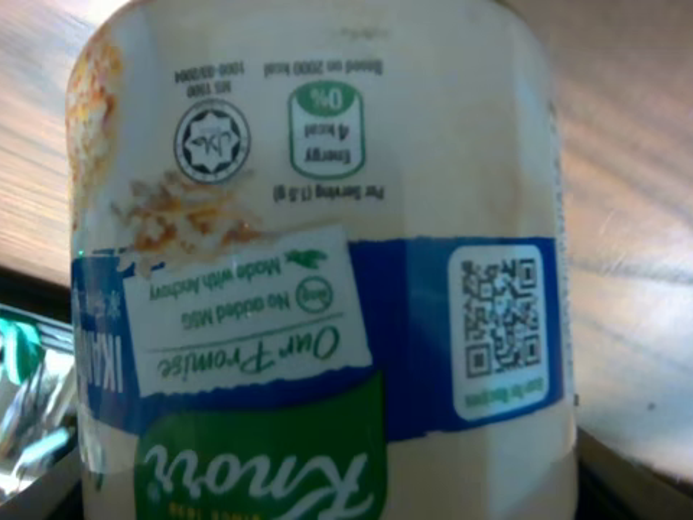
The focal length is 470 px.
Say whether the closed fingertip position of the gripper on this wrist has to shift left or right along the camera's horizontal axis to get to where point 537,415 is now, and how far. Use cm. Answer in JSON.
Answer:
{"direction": "right", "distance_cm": 3.1}

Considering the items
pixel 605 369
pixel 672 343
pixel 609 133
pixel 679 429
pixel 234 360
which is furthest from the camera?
pixel 679 429

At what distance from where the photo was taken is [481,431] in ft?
0.18

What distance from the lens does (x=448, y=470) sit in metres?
0.05

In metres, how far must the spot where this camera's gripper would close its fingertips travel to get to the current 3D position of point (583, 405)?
0.28

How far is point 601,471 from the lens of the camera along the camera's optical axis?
0.07 m

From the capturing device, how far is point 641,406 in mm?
301

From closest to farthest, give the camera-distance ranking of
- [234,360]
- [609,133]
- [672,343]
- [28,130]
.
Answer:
[234,360] → [609,133] → [28,130] → [672,343]

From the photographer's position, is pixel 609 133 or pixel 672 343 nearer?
pixel 609 133

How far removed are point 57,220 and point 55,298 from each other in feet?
0.26

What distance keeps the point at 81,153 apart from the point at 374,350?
4.7 centimetres

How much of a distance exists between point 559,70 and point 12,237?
25.4 cm

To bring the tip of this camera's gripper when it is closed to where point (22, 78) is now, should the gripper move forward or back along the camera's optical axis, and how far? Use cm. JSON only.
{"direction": "forward", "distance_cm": 5.3}

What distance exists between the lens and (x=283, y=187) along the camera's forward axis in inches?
2.03

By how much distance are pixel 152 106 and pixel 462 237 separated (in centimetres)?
4.0

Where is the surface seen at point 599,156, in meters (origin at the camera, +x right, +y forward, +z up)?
(0.078, 0.150, 0.032)

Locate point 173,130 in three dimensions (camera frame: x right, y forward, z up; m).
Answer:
(-0.020, 0.054, 0.015)

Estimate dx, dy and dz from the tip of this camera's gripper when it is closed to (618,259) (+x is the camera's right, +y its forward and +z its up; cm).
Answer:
(11.2, 9.4, 3.5)

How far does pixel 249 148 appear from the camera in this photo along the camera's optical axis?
52 mm

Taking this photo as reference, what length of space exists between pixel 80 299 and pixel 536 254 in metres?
0.06

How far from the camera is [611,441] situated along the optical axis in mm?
359

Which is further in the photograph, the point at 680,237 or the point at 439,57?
the point at 680,237

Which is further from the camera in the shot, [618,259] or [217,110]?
[618,259]

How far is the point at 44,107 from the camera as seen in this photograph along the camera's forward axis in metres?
0.16

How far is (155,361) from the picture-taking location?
54 mm

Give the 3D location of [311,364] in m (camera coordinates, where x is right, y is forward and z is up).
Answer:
(-0.004, 0.051, -0.011)

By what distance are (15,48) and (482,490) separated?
0.568 feet
